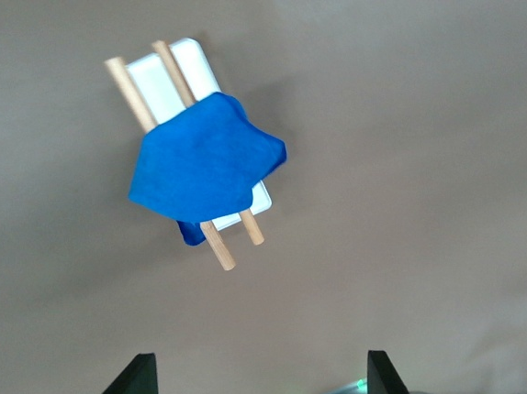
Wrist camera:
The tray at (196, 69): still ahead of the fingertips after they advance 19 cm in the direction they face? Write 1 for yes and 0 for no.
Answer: 1
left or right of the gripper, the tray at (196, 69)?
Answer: Left.
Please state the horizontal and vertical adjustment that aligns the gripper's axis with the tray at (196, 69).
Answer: 10.1 cm left and 22.7 cm up.
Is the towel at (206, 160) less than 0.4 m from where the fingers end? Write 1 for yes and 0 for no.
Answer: 1
